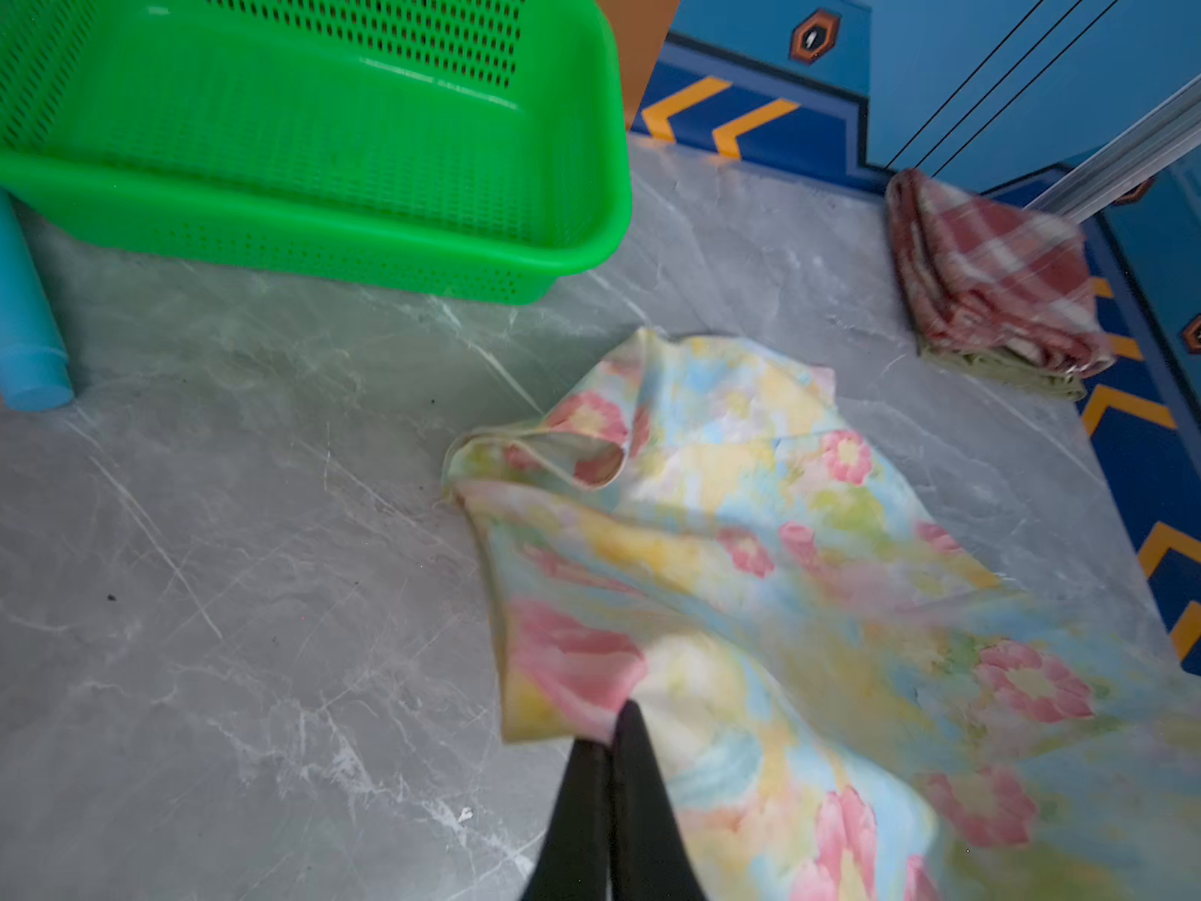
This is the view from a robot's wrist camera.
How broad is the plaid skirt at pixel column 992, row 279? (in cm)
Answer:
Around 21.5 centimetres
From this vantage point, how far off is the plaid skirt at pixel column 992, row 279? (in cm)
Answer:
Around 51.9 centimetres
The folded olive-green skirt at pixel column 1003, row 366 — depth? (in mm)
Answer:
Around 556 millimetres
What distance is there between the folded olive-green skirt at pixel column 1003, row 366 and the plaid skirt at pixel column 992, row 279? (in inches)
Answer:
Around 3.7 inches
